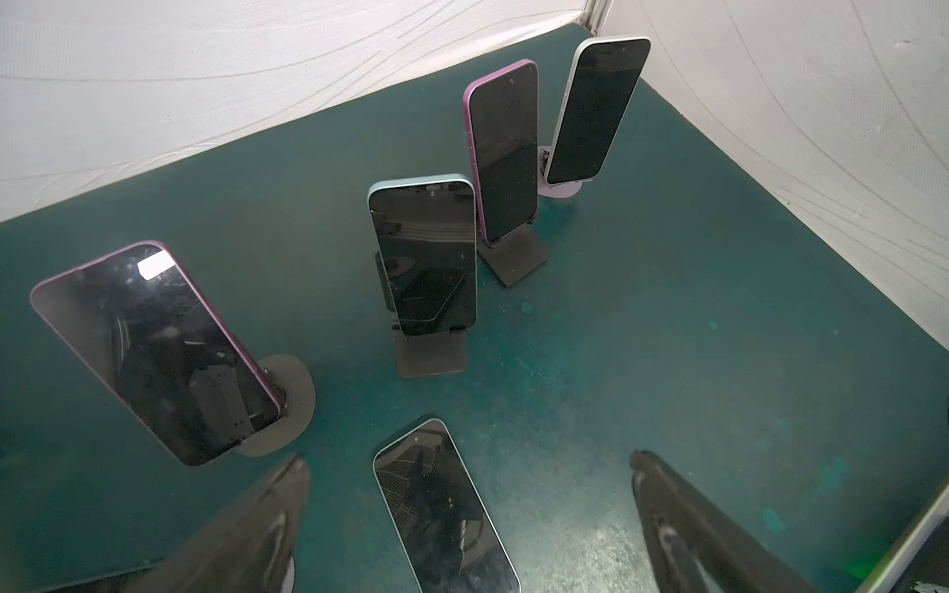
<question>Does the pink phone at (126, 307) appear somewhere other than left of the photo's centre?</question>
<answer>no</answer>
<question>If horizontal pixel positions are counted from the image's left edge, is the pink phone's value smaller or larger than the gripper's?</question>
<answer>smaller</answer>
